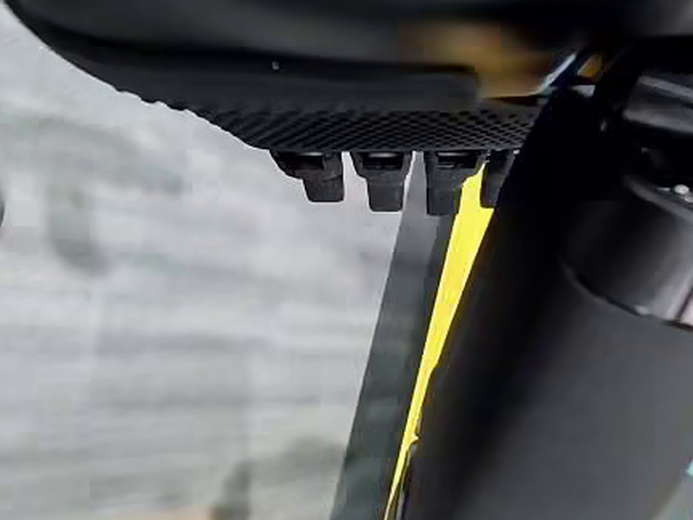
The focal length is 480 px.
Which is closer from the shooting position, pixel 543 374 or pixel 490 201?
pixel 543 374

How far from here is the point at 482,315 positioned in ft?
0.232

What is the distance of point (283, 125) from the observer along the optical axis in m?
0.093

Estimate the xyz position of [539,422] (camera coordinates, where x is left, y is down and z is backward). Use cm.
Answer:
(-2.7, 2.3, -6.6)

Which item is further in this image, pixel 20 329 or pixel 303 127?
pixel 20 329

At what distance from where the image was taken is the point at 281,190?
0.732 meters

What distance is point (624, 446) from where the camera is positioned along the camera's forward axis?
0.211 ft

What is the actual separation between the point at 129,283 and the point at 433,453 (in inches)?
24.90

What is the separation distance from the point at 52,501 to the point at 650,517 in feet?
2.431

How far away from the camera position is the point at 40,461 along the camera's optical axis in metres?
0.636

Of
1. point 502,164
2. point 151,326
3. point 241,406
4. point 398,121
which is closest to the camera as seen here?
point 398,121

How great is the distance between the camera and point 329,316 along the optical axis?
82.0 cm

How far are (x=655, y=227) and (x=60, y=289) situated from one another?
669mm

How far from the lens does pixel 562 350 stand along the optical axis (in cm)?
6.0

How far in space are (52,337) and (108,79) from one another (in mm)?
640

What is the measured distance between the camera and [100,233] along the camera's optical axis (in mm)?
624

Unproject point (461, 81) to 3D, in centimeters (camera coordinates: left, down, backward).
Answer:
(-1.4, -2.2, -5.9)

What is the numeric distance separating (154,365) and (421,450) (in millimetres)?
658

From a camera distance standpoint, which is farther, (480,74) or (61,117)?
(61,117)

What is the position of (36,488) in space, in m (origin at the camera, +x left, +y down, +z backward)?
(0.358, 0.268, -0.638)

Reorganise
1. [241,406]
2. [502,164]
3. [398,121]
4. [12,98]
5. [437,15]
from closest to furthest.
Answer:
[437,15], [398,121], [502,164], [12,98], [241,406]

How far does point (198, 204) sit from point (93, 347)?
0.210m

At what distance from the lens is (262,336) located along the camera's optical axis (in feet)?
2.492
